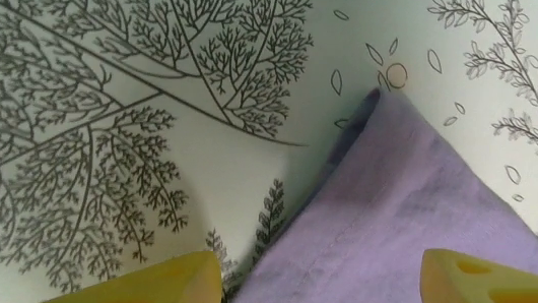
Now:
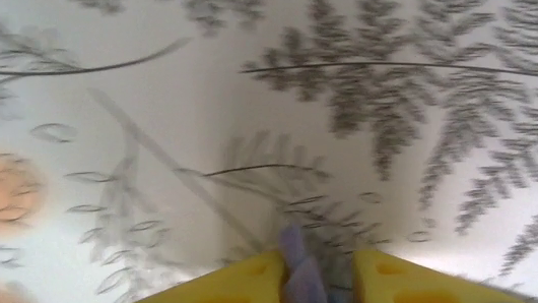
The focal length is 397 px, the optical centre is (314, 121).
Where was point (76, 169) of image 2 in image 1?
out of view
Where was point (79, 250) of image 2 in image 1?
out of view
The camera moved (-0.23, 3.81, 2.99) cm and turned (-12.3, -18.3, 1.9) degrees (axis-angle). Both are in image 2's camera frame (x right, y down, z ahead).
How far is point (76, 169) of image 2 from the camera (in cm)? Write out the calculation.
In image 1: out of view, so can't triangulate
Depth ≈ 8.7 cm
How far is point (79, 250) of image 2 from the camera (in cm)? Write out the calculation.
In image 1: out of view, so can't triangulate
Depth ≈ 9.3 cm
